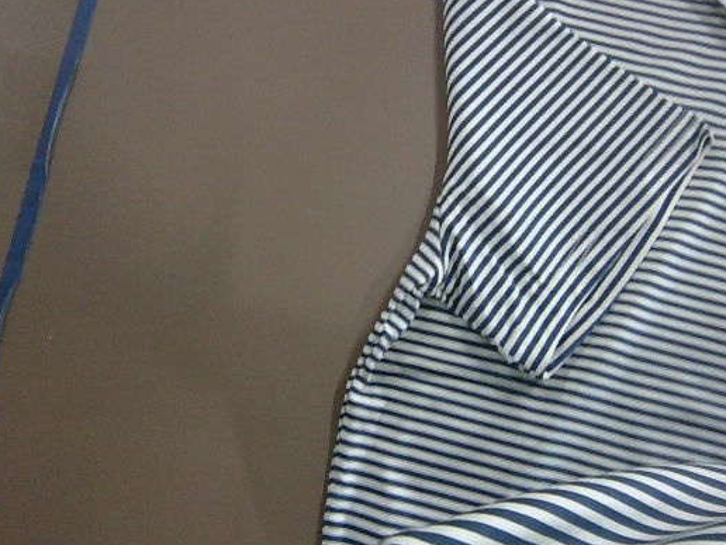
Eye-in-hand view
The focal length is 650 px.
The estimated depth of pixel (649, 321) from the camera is 33.8 cm.
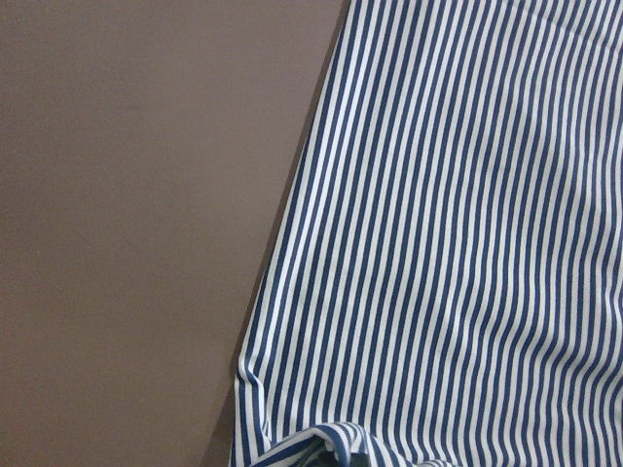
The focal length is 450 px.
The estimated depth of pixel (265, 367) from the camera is 22.4 cm.
